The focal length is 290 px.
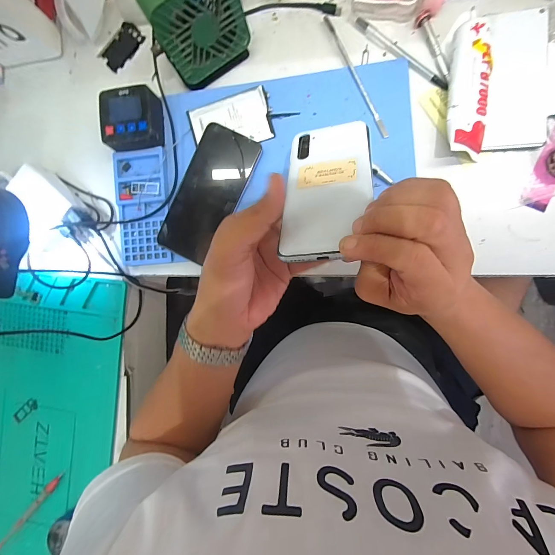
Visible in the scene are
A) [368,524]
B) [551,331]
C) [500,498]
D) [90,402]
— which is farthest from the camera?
[551,331]

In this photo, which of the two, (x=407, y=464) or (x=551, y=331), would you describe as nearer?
(x=407, y=464)

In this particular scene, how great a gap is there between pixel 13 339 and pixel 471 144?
2.157 feet

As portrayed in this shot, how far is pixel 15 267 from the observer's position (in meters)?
0.314

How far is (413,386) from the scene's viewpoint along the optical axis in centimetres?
33.1

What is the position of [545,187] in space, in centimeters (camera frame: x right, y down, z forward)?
(30.6, -10.3, 33.4)

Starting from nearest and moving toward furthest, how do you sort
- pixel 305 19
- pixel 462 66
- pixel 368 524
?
pixel 368 524 < pixel 462 66 < pixel 305 19

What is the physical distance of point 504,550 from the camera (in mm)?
172

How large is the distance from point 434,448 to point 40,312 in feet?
1.657

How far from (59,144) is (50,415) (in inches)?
15.32

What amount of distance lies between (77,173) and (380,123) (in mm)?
411

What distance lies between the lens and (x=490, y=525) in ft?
0.606

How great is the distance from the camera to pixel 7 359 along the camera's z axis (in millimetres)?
427

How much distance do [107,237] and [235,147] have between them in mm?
214

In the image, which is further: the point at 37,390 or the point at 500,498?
the point at 37,390

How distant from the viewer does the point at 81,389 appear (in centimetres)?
41.1

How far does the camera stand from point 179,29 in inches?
12.10

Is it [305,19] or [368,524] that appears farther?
[305,19]

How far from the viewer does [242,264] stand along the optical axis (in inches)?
8.72

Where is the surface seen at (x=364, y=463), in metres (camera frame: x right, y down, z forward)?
(0.067, 0.144, 0.227)

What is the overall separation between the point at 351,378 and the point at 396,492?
14.1cm

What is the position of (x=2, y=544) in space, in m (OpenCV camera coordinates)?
(-0.398, 0.387, 0.423)

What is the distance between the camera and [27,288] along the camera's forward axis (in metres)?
0.416
